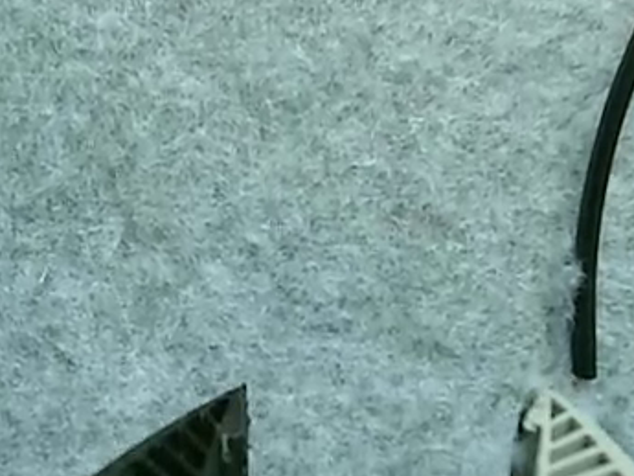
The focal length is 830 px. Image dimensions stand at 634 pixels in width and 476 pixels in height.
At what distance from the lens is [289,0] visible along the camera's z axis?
169mm

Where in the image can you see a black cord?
[607,142]

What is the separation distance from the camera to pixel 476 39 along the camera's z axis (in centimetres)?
16.7

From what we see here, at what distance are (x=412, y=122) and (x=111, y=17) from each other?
0.06 m

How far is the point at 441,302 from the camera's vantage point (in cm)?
16.2

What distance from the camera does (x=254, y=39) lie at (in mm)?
168

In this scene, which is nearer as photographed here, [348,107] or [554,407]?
[554,407]

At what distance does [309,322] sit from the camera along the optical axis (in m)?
0.16

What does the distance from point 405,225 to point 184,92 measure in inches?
2.02

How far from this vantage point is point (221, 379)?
0.16m

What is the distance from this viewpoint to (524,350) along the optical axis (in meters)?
0.16

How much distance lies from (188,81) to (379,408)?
7.5 cm

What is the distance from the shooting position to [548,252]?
16.2 cm

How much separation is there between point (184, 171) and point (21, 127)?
0.03 m

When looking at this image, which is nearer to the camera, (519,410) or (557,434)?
(557,434)

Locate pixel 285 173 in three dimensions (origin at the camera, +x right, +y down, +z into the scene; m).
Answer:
(-0.006, -0.013, 0.165)

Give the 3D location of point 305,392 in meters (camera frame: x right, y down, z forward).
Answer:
(-0.002, 0.030, 0.160)
